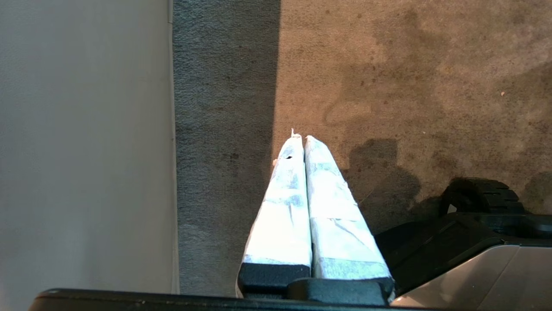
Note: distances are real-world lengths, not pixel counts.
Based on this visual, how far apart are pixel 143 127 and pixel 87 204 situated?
0.313ft

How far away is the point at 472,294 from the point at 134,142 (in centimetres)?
39.0

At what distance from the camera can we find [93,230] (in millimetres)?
191

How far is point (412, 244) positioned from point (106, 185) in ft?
1.207

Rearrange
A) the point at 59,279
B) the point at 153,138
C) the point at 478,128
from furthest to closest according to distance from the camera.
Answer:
the point at 478,128 → the point at 153,138 → the point at 59,279

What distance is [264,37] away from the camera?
47.8cm

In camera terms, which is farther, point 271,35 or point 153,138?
point 271,35

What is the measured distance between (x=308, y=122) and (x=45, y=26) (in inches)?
16.32

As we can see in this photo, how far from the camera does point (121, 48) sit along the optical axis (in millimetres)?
213

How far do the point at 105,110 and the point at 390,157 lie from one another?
47.2cm

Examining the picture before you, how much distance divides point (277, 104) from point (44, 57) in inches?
15.33

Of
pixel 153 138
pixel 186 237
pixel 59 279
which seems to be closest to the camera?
pixel 59 279

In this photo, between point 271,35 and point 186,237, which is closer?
point 271,35

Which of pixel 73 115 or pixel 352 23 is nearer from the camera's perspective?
pixel 73 115

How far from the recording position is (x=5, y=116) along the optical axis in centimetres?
12.3

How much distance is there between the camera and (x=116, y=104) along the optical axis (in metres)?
0.209

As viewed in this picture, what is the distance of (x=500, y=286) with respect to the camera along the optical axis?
309 millimetres

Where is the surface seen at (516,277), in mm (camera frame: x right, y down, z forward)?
(264, 126, 305)

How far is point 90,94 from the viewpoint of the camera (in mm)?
180

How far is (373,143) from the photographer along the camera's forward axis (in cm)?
52.1

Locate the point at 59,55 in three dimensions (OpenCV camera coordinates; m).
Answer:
(-0.119, -0.058, 0.150)

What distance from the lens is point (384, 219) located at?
0.562 m

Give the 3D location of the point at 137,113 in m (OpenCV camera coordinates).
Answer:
(-0.123, -0.043, 0.245)
